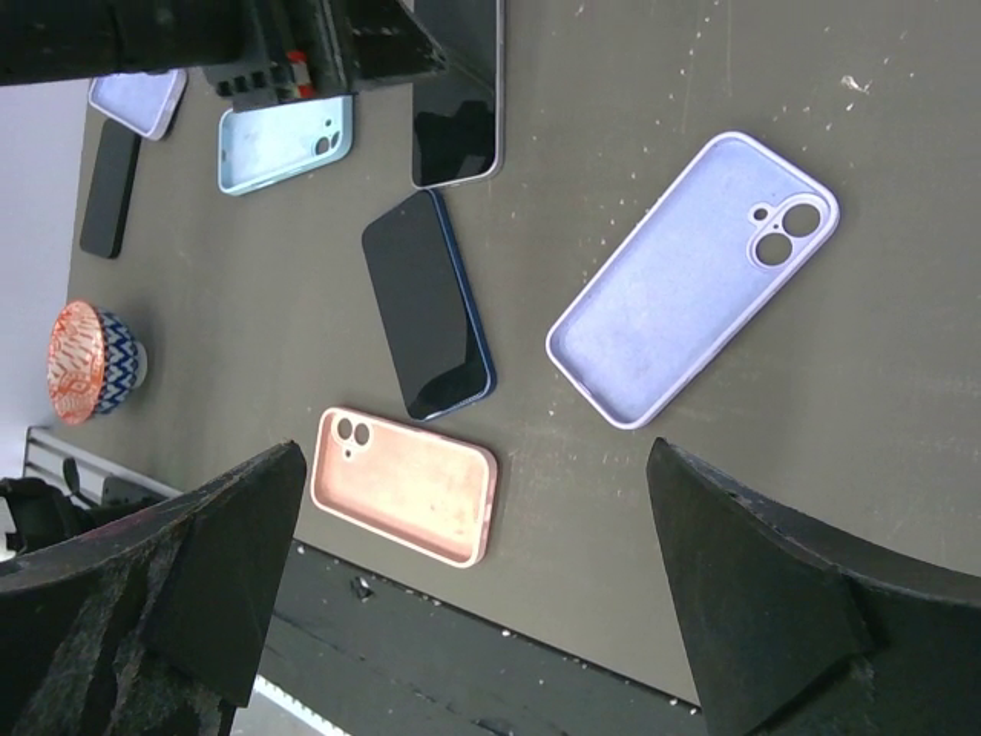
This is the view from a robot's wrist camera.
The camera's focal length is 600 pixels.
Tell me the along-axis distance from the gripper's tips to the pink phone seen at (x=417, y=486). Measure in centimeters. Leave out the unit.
11.9
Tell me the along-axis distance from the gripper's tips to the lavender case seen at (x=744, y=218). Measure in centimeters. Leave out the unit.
16.9
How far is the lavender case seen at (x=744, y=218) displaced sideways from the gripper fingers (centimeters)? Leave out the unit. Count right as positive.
+13.1
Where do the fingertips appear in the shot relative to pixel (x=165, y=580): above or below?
above
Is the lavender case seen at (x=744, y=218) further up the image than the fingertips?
yes
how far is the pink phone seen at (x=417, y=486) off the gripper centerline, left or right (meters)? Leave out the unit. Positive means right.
-0.044
